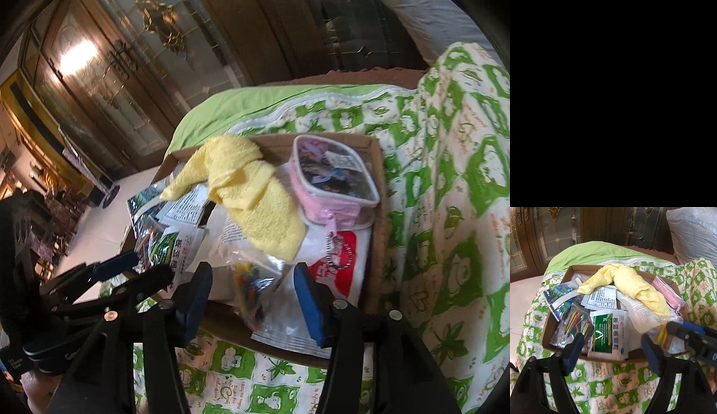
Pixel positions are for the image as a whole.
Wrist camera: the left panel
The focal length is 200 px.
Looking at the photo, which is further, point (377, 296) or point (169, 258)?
point (169, 258)

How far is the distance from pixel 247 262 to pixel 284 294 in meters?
0.033

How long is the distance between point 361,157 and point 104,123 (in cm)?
192.4

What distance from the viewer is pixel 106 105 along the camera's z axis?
1057 mm

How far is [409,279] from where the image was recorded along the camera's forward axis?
115 mm

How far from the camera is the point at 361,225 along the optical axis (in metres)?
0.129

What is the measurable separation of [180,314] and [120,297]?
0.191ft

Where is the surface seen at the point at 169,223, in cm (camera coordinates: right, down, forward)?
(-9.7, 0.9, 21.4)

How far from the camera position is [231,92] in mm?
301

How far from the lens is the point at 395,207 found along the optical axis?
0.152 meters

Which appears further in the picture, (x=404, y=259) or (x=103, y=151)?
(x=103, y=151)

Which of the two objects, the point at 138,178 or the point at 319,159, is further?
the point at 138,178

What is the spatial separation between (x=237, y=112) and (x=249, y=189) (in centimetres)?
19.8

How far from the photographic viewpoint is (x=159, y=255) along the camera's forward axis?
0.615 ft

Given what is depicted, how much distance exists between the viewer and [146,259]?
20.5 cm

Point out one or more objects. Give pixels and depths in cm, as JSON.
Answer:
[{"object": "yellow towel", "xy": [252, 194], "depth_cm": 15.2}]

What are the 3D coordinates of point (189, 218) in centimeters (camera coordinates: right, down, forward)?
(-6.9, 0.3, 20.8)

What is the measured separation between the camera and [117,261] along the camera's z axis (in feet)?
0.521
